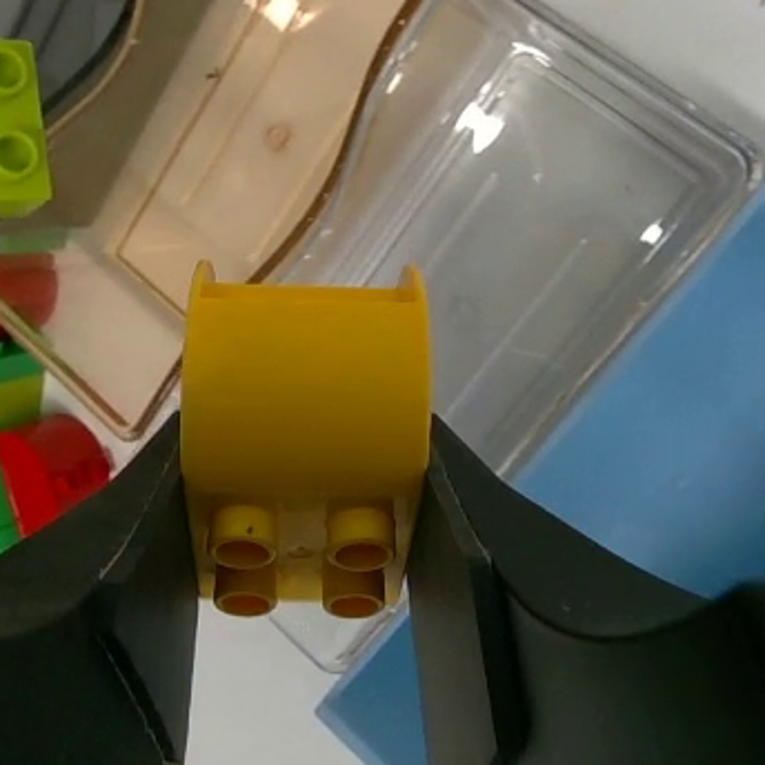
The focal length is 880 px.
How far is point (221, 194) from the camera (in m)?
0.294
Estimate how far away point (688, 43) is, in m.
0.234
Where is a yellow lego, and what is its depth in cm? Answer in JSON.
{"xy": [305, 390], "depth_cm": 11.1}
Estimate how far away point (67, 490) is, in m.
0.300
